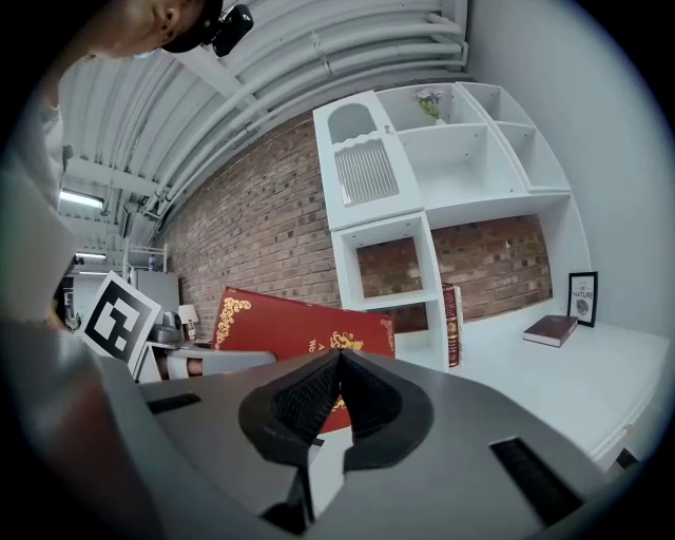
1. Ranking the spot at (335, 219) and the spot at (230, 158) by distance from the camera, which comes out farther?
The spot at (230, 158) is deeper.
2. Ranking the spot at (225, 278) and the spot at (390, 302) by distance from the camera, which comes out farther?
The spot at (225, 278) is deeper.
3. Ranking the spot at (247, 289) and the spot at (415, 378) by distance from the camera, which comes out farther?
The spot at (247, 289) is deeper.
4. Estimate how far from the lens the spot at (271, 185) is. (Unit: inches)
About 40.0 in from the camera.
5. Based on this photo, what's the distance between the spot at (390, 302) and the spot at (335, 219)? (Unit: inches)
It's about 12.0 in.
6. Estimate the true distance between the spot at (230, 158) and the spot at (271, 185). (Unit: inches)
Somewhere around 34.2 in.
